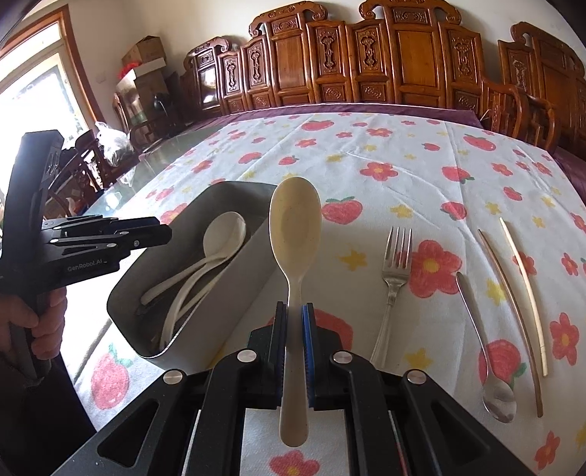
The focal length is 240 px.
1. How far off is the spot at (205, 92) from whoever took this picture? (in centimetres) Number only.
149.5
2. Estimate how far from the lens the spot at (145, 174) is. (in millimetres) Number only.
639
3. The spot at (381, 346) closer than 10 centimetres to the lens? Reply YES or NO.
NO
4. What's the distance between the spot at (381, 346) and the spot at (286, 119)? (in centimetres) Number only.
63.0
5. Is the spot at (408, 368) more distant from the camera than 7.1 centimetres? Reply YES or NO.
YES
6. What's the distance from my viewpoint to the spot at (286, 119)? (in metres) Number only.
0.621
